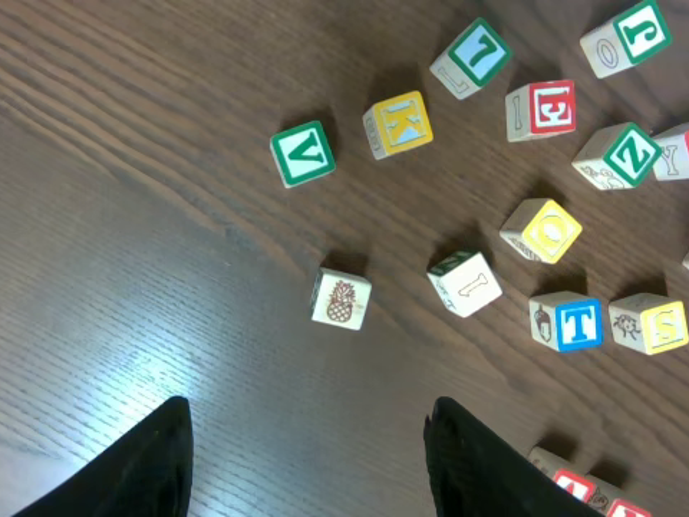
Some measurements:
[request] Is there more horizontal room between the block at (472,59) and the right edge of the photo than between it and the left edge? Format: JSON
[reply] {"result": "no"}
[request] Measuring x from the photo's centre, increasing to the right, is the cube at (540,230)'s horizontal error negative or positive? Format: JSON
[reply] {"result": "positive"}
